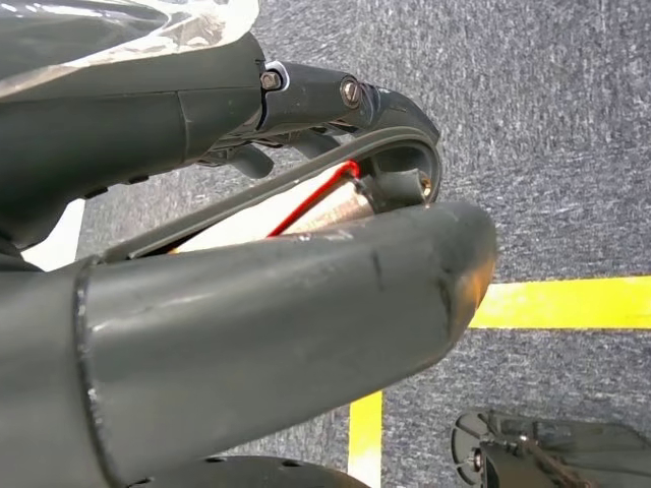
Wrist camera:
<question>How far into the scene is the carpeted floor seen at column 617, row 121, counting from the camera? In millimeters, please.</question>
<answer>~513 mm</answer>
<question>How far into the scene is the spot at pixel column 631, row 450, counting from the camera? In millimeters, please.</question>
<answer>~438 mm</answer>
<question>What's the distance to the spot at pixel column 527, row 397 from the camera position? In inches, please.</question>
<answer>~20.2 in</answer>
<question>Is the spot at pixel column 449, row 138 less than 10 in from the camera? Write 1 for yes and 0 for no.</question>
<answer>0</answer>
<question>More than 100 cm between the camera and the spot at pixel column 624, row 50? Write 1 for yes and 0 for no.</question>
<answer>0</answer>
